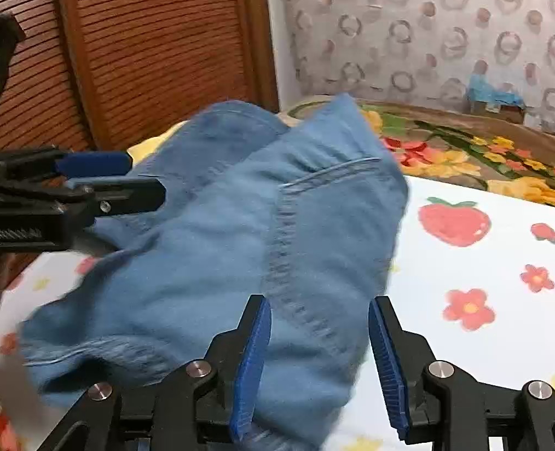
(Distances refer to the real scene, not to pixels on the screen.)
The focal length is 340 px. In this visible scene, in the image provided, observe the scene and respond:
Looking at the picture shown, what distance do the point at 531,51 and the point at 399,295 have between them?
186.2 cm

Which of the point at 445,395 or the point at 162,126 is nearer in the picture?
the point at 445,395

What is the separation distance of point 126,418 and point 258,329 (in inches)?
1.92

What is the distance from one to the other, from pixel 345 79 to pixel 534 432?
224.6cm

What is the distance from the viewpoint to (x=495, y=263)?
277 millimetres

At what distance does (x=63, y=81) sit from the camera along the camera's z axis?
2.445ft

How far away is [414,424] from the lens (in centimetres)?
6.2

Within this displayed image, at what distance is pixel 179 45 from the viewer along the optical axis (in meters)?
1.000

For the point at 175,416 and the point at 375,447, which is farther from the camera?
the point at 375,447

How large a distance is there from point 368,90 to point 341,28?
438mm

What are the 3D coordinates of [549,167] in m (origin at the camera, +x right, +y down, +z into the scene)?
(0.915, -0.202, 0.867)

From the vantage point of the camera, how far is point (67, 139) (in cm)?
81.3

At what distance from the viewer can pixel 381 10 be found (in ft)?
5.325

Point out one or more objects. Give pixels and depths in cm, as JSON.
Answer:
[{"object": "wooden slatted wardrobe", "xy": [131, 11], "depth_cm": 80.5}]

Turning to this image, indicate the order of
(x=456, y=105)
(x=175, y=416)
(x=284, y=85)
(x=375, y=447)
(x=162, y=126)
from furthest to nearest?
(x=284, y=85), (x=456, y=105), (x=162, y=126), (x=375, y=447), (x=175, y=416)

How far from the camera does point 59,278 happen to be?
373 millimetres

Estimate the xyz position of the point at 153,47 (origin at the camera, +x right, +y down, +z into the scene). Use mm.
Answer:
(-409, -556, 924)

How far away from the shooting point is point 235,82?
1.270m
